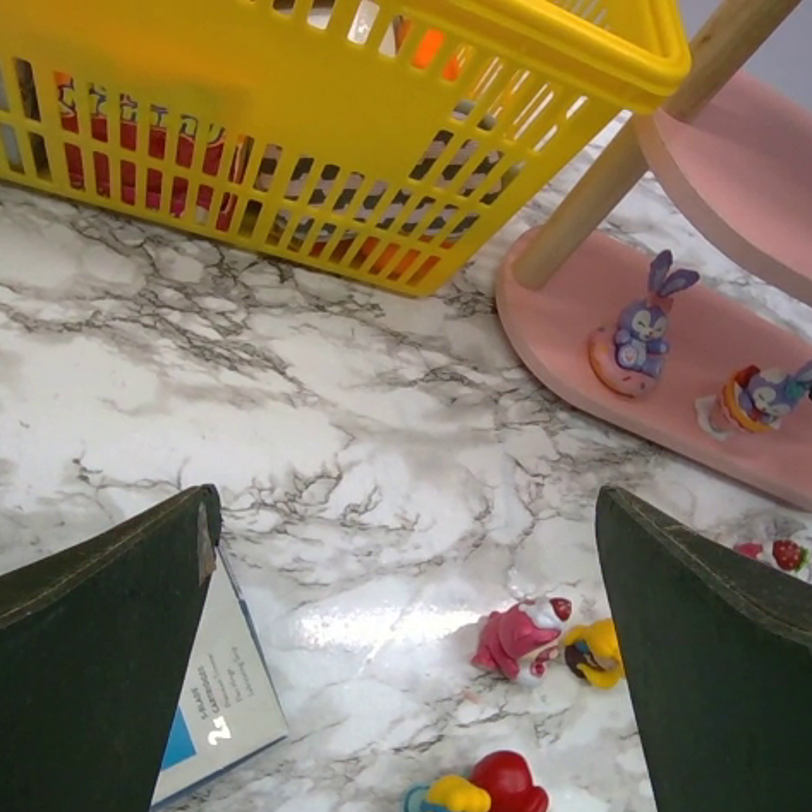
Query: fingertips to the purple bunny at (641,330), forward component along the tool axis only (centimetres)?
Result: Approximately 28.2 centimetres.
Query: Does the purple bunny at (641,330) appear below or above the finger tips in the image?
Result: Above.
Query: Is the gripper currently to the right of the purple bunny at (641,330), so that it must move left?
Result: No.
